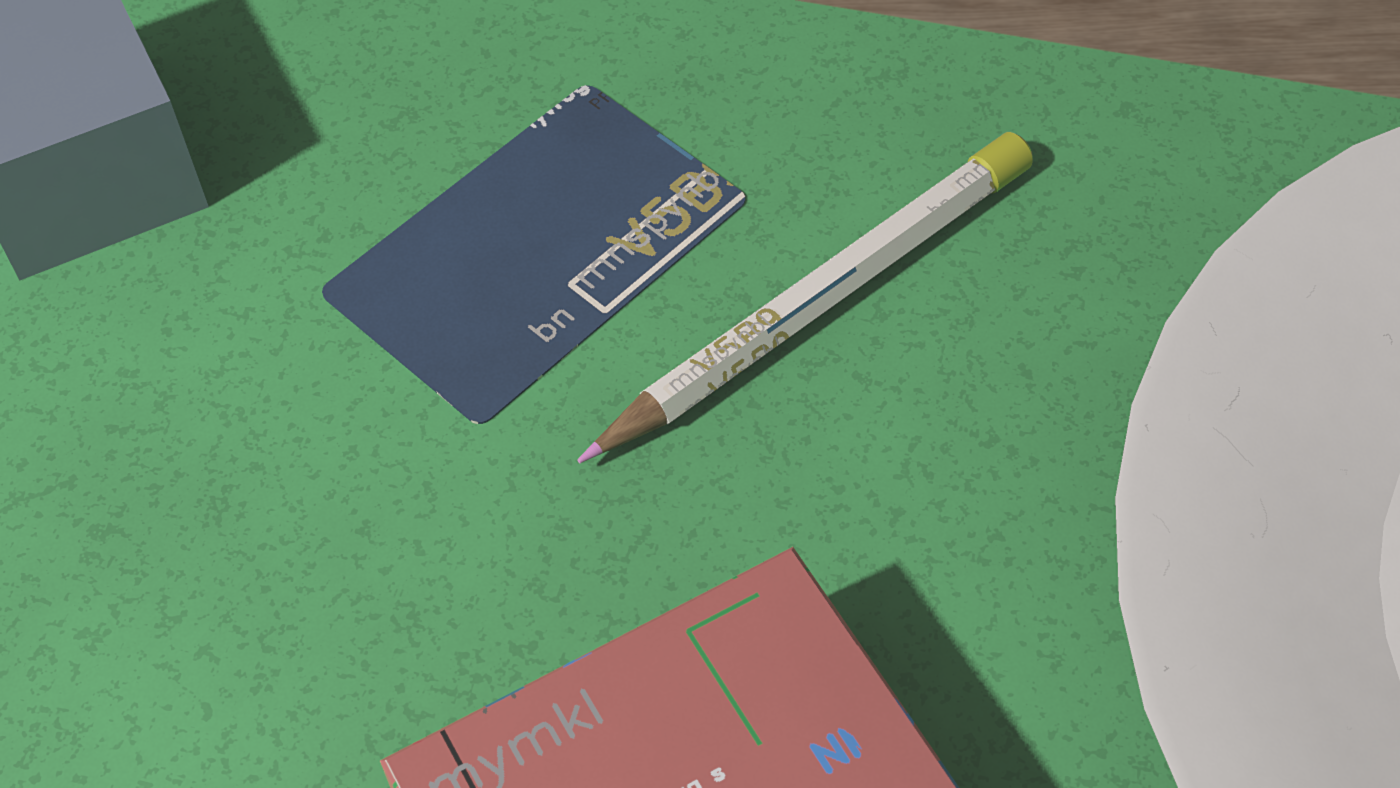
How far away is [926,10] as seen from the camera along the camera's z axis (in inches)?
68.44

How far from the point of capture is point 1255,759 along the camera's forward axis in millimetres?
355

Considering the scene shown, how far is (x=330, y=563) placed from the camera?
0.40m

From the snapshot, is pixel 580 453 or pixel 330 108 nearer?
pixel 580 453

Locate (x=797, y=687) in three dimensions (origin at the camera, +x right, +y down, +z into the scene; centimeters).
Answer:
(1.8, 5.3, 35.2)

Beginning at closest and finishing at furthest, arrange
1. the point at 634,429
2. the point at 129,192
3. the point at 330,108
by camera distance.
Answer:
the point at 634,429 → the point at 129,192 → the point at 330,108

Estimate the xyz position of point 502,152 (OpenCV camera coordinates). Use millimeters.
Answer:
(-47, -57, 460)

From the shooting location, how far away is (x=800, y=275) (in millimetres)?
439

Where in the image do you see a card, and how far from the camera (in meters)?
[532,252], 0.443 meters

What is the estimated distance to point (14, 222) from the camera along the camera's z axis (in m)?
0.43

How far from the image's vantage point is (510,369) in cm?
42.5

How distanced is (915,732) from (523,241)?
6.22 inches

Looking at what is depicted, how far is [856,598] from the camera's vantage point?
39.3 centimetres

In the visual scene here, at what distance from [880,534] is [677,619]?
6.0 cm

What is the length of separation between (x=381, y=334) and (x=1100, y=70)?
0.18 m

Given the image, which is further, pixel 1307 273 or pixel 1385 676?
pixel 1307 273

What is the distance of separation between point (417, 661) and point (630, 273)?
10.4 centimetres

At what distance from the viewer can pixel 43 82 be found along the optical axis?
1.401 feet
